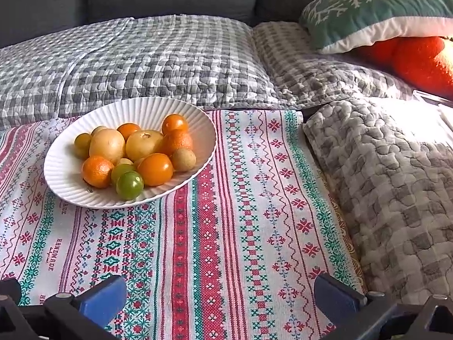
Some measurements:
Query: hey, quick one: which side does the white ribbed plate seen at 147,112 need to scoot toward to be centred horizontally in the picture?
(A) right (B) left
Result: A
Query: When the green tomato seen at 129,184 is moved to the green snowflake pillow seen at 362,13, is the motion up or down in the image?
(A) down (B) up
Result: B
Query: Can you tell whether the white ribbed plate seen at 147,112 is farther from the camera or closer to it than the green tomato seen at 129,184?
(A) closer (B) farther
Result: B
